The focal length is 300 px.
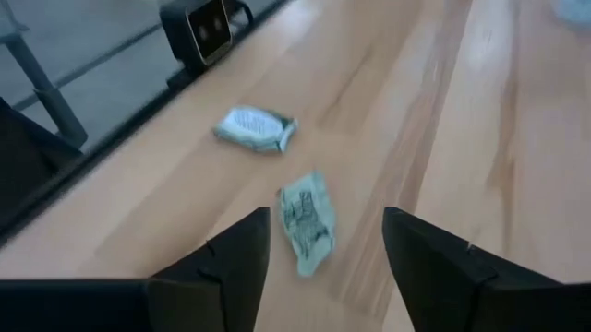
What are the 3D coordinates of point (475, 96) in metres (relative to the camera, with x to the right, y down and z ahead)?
(0.133, -0.053, 0.222)

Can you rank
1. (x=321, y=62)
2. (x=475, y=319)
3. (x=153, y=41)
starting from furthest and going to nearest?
1. (x=153, y=41)
2. (x=321, y=62)
3. (x=475, y=319)

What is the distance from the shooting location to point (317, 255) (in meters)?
0.144

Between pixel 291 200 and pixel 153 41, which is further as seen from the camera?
pixel 153 41

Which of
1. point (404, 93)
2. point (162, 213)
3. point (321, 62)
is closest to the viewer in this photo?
point (162, 213)

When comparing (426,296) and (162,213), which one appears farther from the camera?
(162,213)

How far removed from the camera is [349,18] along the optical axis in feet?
0.994

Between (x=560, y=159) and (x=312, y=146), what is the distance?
15.4 centimetres

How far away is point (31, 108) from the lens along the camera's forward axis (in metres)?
1.307

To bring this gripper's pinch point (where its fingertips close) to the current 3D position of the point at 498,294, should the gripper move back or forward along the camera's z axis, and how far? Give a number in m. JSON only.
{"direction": "back", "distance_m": 0.055}

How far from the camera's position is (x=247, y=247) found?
0.244ft

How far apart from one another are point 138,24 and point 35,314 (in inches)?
103.23

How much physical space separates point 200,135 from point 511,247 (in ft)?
0.625

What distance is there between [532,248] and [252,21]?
11.48 inches

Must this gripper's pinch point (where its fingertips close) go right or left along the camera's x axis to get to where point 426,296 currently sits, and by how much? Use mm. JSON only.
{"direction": "right", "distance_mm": 23}

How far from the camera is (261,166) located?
0.603 ft

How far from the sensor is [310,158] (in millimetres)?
187

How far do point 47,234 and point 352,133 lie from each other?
185mm

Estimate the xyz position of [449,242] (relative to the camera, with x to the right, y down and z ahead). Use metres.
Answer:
(0.039, 0.019, 0.076)

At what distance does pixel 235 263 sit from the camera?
0.218 ft

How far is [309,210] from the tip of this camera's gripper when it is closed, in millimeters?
46

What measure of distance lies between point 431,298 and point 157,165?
0.168 metres

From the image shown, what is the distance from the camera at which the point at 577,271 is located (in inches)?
5.51

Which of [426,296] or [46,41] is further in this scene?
[46,41]

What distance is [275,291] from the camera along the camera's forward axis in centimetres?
13.7

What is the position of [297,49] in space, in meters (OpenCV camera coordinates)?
(0.001, -0.106, 0.268)

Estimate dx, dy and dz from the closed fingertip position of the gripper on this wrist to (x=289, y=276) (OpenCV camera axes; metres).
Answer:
(-0.014, 0.033, 0.032)
